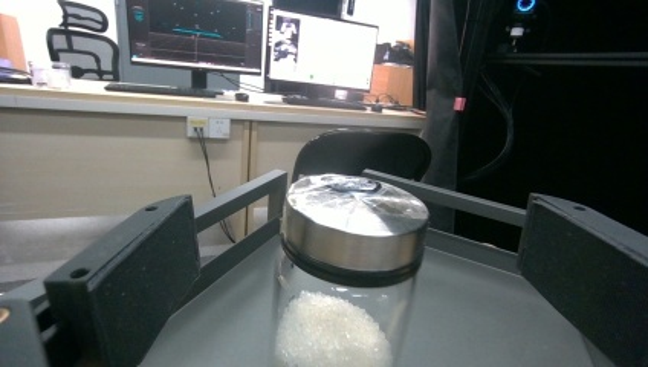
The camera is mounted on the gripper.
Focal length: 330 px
The range from the camera to pixel (123, 68) is 2.1 m.
The estimated distance from pixel (123, 68) to pixel (459, 121) is 2.1 m.
From the viewpoint of this photo, pixel (55, 262) is 1.4 m away.
The 3D distance between pixel (55, 262) and pixel (260, 129) comes to 1.0 m.
